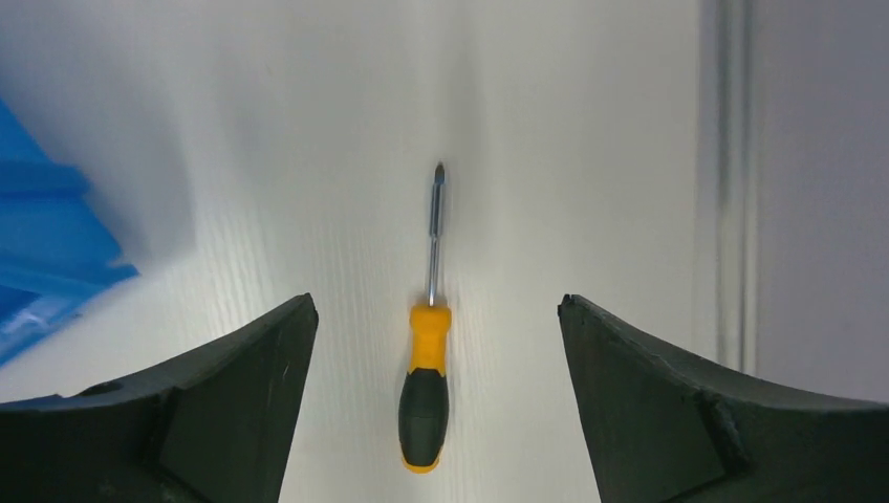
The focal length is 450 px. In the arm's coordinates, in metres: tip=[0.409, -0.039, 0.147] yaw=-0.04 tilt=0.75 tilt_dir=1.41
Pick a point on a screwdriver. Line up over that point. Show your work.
Screwdriver: at (424, 392)
Spot straight below the gripper: (414, 247)
Offset right in the picture ≈ 0.004 m
Offset up in the picture ≈ -0.086 m
Picture right, in the arm's axes = (cos(yaw), sin(yaw)) = (cos(-0.04), sin(-0.04)) = (0.999, -0.040)
Picture up, in the arm's axes = (-sin(yaw), cos(yaw)) = (0.040, 0.999)
Move = offset right * picture right + offset up * picture up = 0.004 * (0.999, -0.040) + (-0.086) * (0.040, 0.999) = (0.001, -0.086) m
Goal = tip + move = (0.409, -0.039) + (0.001, -0.086) = (0.410, -0.125) m
Length of the move = sqrt(0.001^2 + (-0.086)^2) = 0.086 m
Lined up before moving (within 0.02 m)? 0.086 >= 0.02, so no
